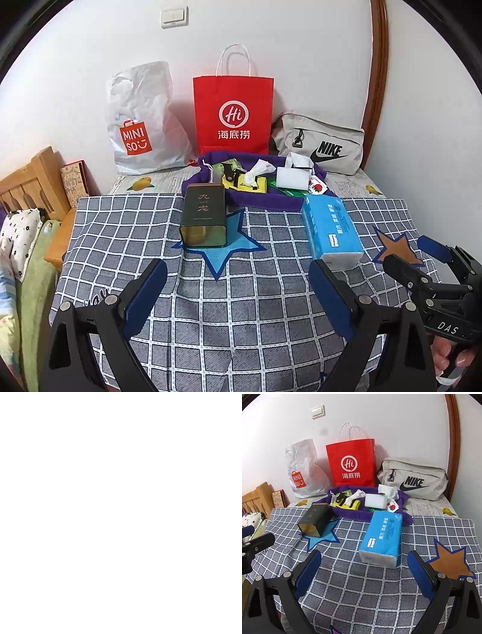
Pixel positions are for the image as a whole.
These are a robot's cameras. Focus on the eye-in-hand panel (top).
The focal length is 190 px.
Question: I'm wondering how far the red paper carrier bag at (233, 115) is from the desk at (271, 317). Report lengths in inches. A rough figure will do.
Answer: about 20 in

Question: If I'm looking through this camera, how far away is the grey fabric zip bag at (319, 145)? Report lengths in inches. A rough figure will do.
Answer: about 21 in

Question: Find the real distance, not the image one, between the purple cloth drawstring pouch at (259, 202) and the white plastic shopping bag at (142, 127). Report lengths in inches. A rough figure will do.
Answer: about 14 in

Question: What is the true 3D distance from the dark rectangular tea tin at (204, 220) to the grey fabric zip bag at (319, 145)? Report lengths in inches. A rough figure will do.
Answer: about 18 in

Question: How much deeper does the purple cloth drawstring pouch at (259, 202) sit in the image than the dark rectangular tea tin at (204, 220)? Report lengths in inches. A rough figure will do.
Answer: about 4 in

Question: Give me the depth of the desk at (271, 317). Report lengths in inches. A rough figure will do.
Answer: about 9 in

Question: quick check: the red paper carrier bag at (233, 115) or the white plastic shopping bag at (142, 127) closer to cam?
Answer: the white plastic shopping bag

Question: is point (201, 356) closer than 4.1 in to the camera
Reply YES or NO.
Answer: NO

